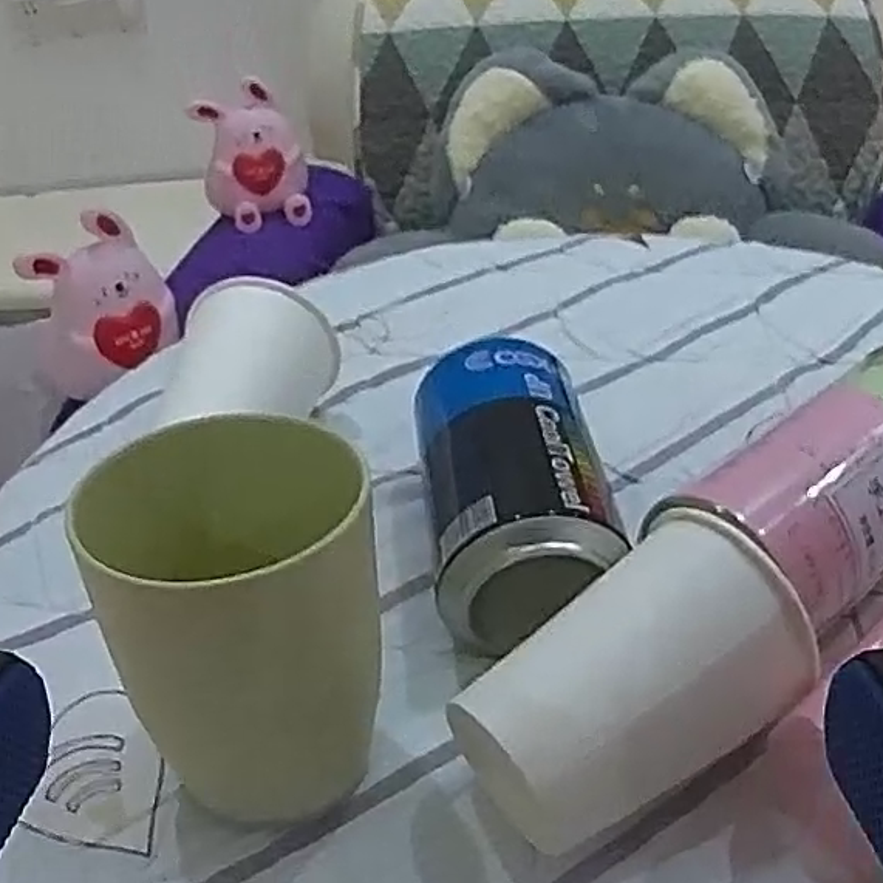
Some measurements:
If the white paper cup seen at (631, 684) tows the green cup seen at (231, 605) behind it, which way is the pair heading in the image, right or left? right
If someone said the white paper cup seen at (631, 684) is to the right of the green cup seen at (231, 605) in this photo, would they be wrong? no
